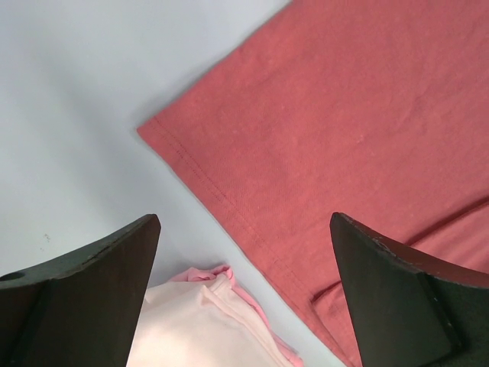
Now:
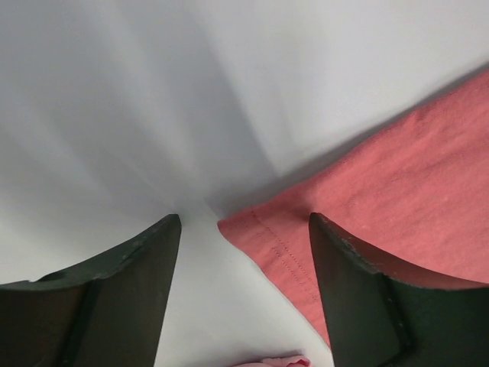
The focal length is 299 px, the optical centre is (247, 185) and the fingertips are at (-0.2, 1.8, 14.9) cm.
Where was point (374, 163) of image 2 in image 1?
[223, 82]
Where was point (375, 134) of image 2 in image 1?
[217, 63]
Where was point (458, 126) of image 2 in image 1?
[266, 54]
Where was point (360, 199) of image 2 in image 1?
[224, 110]
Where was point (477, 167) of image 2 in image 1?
[291, 81]
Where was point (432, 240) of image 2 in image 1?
[288, 142]
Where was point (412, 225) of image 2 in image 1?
[267, 129]
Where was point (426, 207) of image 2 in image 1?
[271, 114]
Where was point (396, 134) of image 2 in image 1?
[230, 62]
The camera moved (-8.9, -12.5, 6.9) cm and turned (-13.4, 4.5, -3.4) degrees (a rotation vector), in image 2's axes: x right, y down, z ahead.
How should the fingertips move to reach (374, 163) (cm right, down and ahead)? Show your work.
In image 1: (223, 82)
Lens distortion: small
Corrected for the turn = (223, 82) rotated by (13.4, -4.5, 3.4) degrees = (204, -9)
Parallax in y = -9 - 163 = -172 px
Pixels from centre = -9 - 185 = -194 px
Depth = (focal length * move down - pixels from centre * move ahead) / parallax = (299 * (-12.5) - (-194) * 6.9) / (-172) = (-3737.5 - (-1338.6)) / (-172) = -2398.9 / (-172) = 13.9 cm
Right of the camera = (x - centre x) * depth / focal length = (374 - 247) * 13.9 / 299 = 5.9 cm
Down from the camera = (y - centre y) * depth / focal length = (163 - 185) * 13.9 / 299 = -1.0 cm
Offset = (right, down, depth) - fingertips = (5.9, -1.0, 13.9) - (-0.2, 1.8, 14.9) = (6.1, -2.8, -1.0) cm
Between the fingers? no
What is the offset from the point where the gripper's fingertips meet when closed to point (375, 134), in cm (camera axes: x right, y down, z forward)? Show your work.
In image 1: (217, 63)
Lens distortion: small
Corrected for the turn = (217, 63) rotated by (13.4, -4.5, 3.4) degrees = (198, -34)
Parallax in x = 198 - 375 = -177 px
Pixels from centre = 198 - 247 = -49 px
Depth = (focal length * move right - pixels from centre * move ahead) / parallax = (299 * (-8.9) - (-49) * 6.9) / (-177) = (-2661.1 - (-338.1)) / (-177) = -2323 / (-177) = 13.1 cm
Right of the camera = (x - centre x) * depth / focal length = (375 - 247) * 13.1 / 299 = 5.6 cm
Down from the camera = (y - centre y) * depth / focal length = (134 - 185) * 13.1 / 299 = -2.2 cm
Offset = (right, down, depth) - fingertips = (5.6, -2.2, 13.1) - (-0.2, 1.8, 14.9) = (5.8, -4.0, -1.8) cm
Between the fingers? no
